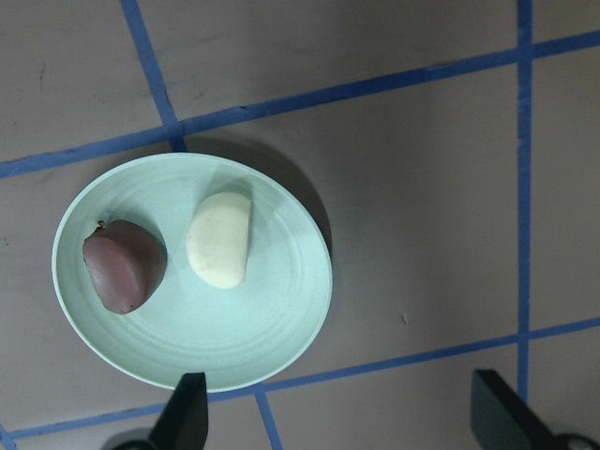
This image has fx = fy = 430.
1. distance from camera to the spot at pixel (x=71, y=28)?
26.5 cm
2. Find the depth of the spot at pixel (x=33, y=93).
27.9 cm
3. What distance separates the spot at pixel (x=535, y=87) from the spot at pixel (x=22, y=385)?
47.0 cm
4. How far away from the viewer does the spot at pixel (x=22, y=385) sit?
37.4 cm
